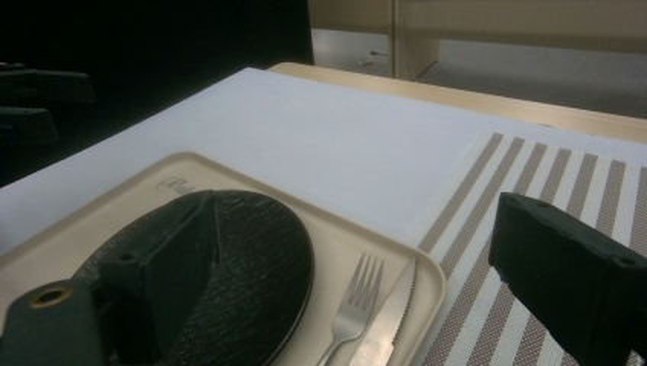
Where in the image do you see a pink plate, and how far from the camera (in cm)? No pink plate in view
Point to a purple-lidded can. Not visible
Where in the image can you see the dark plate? (228, 267)
